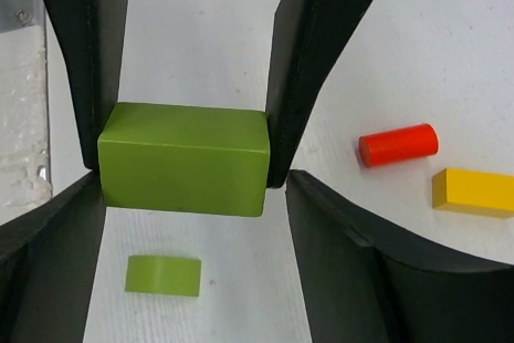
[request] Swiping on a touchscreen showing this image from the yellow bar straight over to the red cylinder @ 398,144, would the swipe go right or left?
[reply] left
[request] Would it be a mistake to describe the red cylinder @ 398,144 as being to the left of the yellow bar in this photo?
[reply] no
